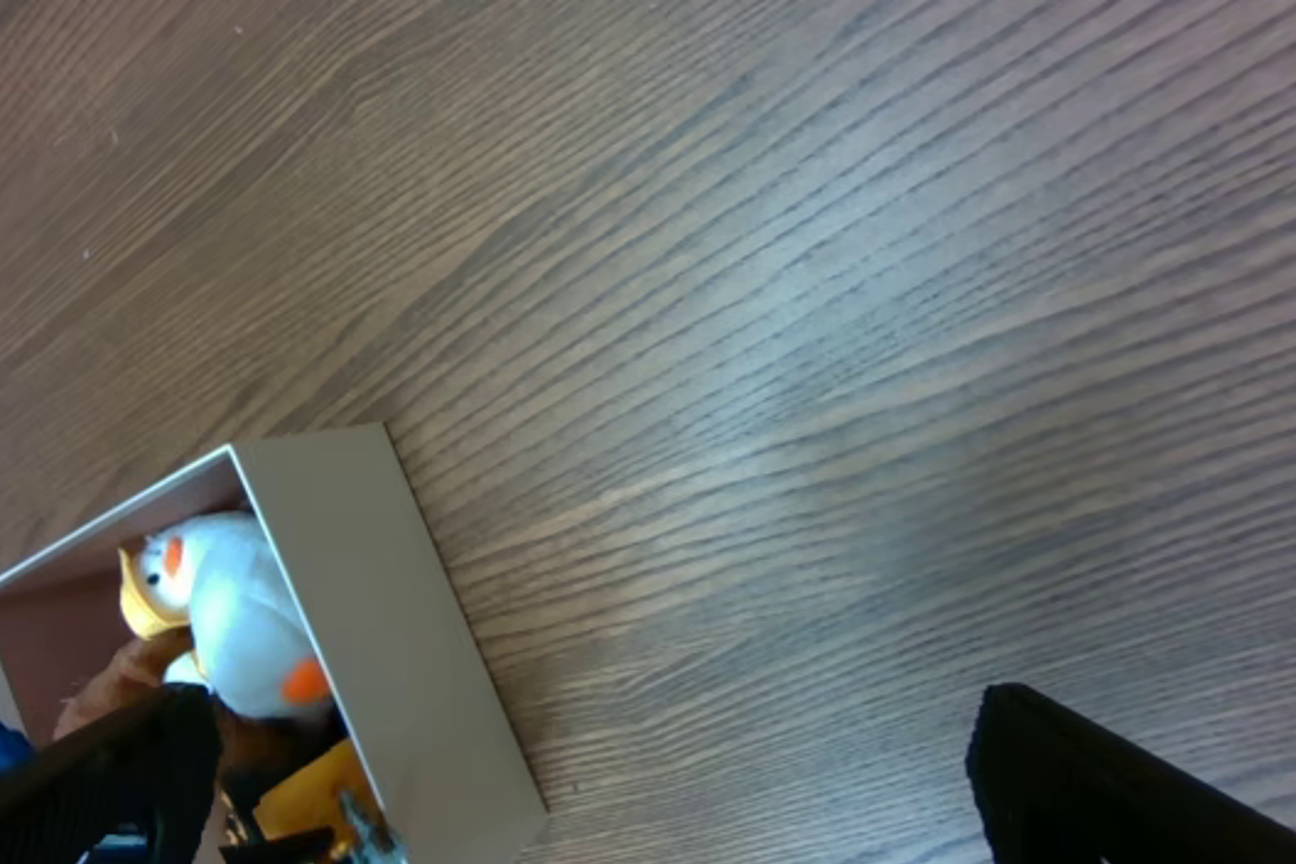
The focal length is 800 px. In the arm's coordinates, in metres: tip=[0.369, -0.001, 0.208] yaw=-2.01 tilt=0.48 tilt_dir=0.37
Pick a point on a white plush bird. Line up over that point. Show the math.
White plush bird: pixel (204, 575)
Where the gripper would land: (789, 476)
Gap right in the picture ≈ -0.231 m
Gap up in the picture ≈ -0.048 m
Picture right, in the arm's axes = (cos(yaw), sin(yaw)) = (cos(-2.01), sin(-2.01)) = (-0.425, -0.905)
Picture up, in the arm's axes = (-sin(yaw), cos(yaw)) = (0.905, -0.425)
Move = gap right × picture right + gap up × picture up = -0.231 × (-0.425, -0.905) + (-0.048) × (0.905, -0.425) = (0.055, 0.229) m
Goal = tip + move = (0.369, -0.001) + (0.055, 0.229) = (0.424, 0.228) m
Distance to move = √(0.055² + 0.229²) = 0.236 m
Lined up before the move (within 0.02 m)? 0.236 ≥ 0.02, so no
